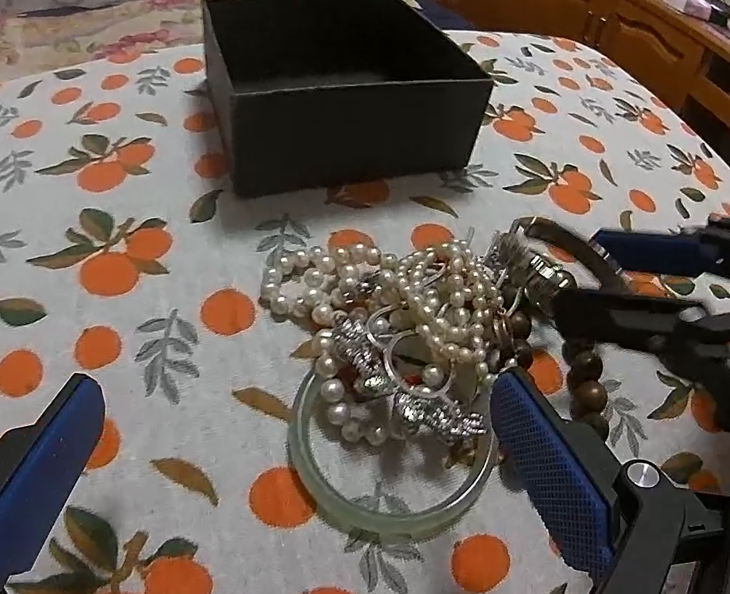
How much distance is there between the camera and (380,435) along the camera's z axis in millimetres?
157

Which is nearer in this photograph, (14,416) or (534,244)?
(14,416)

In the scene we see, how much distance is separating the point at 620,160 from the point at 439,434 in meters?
0.252

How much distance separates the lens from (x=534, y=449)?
0.094 m

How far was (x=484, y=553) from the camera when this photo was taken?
0.460ft

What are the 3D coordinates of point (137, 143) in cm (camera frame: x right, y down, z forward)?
(-12.4, -8.3, 23.2)

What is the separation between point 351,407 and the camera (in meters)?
0.159

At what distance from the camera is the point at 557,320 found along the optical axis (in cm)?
15.3

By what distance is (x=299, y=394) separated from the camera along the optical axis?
16.4 cm

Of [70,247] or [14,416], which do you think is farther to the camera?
[70,247]

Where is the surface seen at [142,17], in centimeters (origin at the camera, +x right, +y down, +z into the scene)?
(-57.0, -72.7, 100.3)

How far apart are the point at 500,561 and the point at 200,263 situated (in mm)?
163

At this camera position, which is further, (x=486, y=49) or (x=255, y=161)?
(x=486, y=49)

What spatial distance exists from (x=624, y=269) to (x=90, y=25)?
1330 millimetres

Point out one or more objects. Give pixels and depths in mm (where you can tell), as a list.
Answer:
- open black box [345,145]: 212 mm
- low wooden cabinet [611,14]: 1155 mm
- pale green bangle [393,513]

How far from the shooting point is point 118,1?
1526 mm

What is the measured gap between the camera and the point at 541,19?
1413 mm

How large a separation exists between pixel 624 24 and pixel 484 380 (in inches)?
58.15
